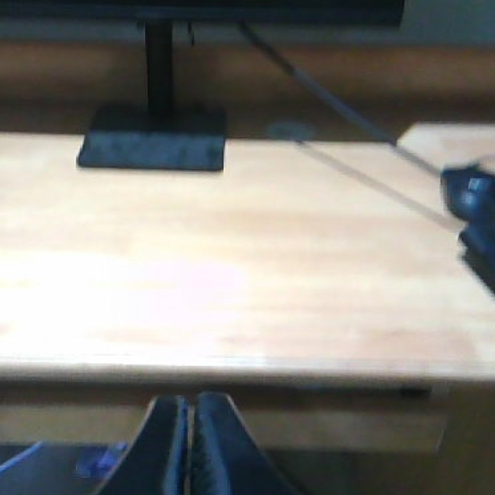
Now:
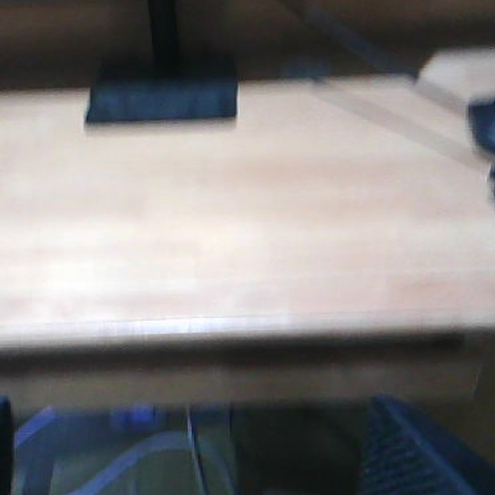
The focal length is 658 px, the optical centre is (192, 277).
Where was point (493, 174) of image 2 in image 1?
[462, 236]
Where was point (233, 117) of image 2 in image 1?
[220, 169]
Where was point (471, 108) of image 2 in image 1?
[445, 175]
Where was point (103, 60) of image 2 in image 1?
[98, 107]
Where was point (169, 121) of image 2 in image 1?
[159, 167]
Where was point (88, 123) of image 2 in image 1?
[80, 164]
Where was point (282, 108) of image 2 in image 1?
[268, 163]
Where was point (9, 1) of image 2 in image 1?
[13, 45]
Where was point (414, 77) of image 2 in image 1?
[393, 145]
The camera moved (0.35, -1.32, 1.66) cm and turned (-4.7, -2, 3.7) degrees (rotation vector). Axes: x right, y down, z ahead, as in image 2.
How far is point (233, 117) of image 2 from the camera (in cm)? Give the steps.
Same point in image 1: (220, 169)
Lens distortion: small
Corrected for the turn = (220, 169) rotated by (4.7, 2, -3.7) degrees = (235, 110)
Shift in y = 110 - 117 = -7 px, too small to triangulate
Depth by eye: about 72.9 cm
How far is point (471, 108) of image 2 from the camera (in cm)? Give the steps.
Same point in image 1: (445, 175)
Lens distortion: small
Corrected for the turn = (445, 175) rotated by (4.7, 2, -3.7) degrees = (467, 100)
Shift in y = 100 - 108 = -8 px, too small to triangulate
Depth by eye: about 68.1 cm
